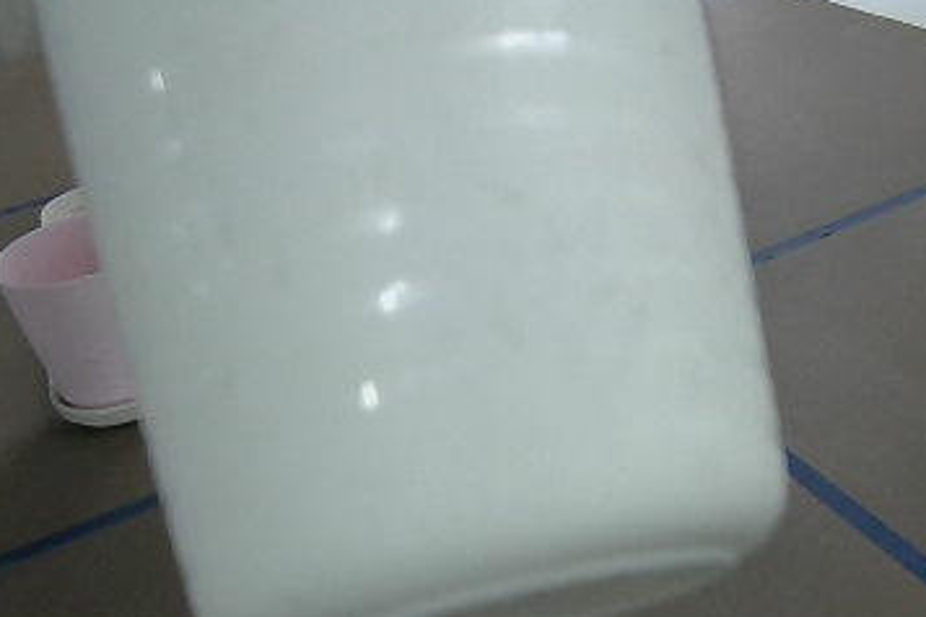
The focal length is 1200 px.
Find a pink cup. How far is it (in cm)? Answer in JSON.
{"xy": [47, 273], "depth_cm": 60.1}
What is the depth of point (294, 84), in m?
0.109
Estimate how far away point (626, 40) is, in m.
0.119
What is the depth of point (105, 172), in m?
0.120
